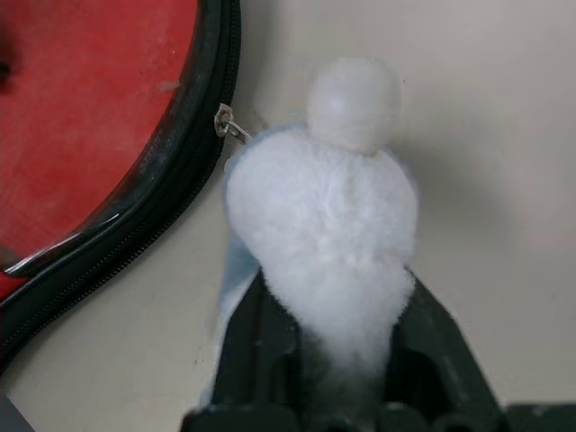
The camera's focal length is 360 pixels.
Q: How far is the white fluffy charm seen at (320, 198) to the white ball seen at (355, 99)? Use cm.
A: 1.9
Q: What's the white ball's width? Use cm.
A: 1.8
Q: For this image, determine the depth of the white fluffy charm. Use cm.
A: 6.6
